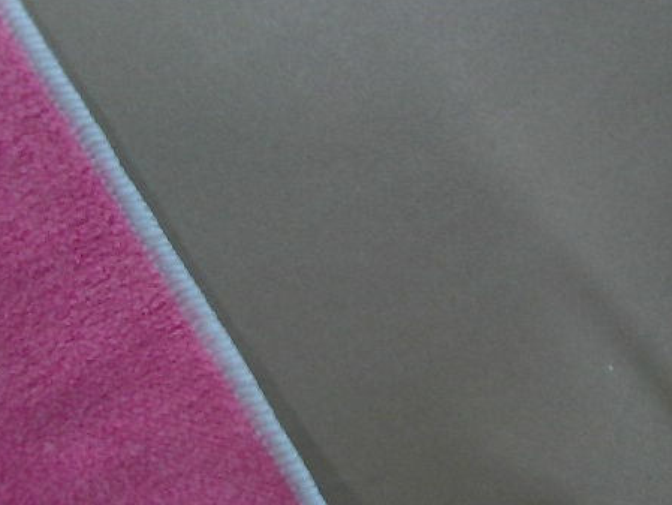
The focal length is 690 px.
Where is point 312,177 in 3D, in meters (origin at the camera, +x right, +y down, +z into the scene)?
(-0.006, -0.019, 0.180)

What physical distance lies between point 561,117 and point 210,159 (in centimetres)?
9.1

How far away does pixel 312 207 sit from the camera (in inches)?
7.06

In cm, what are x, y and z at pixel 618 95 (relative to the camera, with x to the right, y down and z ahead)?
(7.2, -4.0, 17.3)

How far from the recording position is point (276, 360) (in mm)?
178

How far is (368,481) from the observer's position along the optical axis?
17.5 centimetres

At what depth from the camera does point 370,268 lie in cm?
17.7

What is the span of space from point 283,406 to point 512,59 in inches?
4.20

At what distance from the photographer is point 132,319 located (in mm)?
181

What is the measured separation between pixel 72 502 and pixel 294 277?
0.08 m

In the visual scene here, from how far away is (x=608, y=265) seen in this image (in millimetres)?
171

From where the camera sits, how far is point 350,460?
175mm

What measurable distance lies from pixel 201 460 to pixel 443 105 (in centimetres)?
11.0

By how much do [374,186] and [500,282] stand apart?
0.04 metres

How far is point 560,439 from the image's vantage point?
6.72 inches

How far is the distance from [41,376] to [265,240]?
6.7 centimetres

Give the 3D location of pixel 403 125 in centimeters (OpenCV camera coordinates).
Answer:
(1.7, -3.3, 17.8)

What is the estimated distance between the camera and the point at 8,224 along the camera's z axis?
18.4 centimetres
